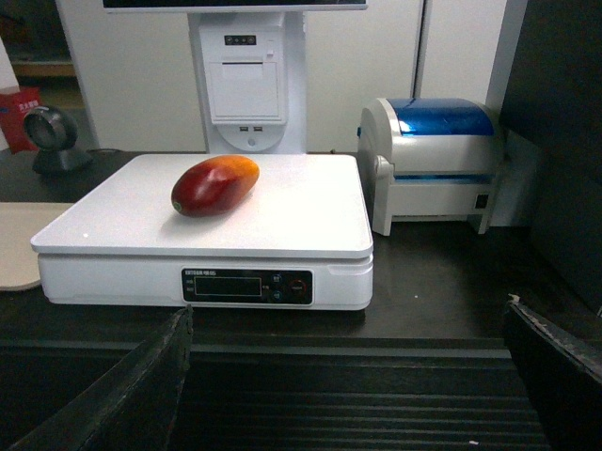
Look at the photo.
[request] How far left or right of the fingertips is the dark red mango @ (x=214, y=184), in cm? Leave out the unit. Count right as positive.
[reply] -11.2
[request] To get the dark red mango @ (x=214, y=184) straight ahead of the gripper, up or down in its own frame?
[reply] down
